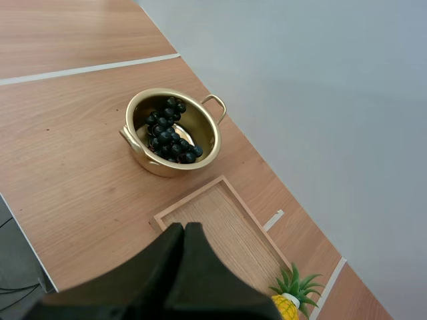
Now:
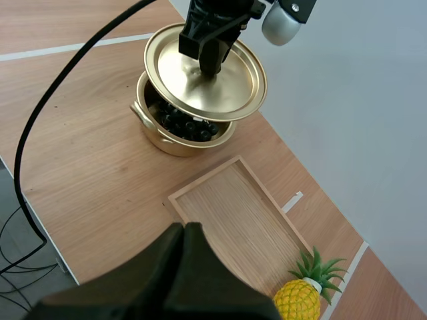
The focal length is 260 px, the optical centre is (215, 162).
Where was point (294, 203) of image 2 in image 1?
[275, 220]
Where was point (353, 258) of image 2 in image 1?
[332, 273]
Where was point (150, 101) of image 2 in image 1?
[138, 124]
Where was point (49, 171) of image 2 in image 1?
[39, 191]
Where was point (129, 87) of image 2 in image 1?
[118, 111]
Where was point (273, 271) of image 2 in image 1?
[254, 287]
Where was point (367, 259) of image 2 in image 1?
[345, 274]
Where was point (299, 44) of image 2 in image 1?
[277, 73]
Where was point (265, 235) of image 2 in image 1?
[247, 252]
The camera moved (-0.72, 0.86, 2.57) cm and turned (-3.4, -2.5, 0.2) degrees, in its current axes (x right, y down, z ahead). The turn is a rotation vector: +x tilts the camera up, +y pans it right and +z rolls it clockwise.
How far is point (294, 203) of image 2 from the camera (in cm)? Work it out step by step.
In image 1: (275, 220)
Lens distortion: small
Without the rotation = (275, 220) rotated by (3.4, 2.5, -0.2) degrees = (286, 204)
Parallax in x = 286 - 294 = -8 px, too small to triangulate
Estimated depth ≈ 49.4 cm
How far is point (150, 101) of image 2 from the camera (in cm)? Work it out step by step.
In image 1: (138, 124)
Lens distortion: small
Without the rotation = (138, 124) rotated by (3.4, 2.5, -0.2) degrees = (149, 109)
Parallax in y = 109 - 101 = 8 px, too small to triangulate
Estimated depth ≈ 40.6 cm
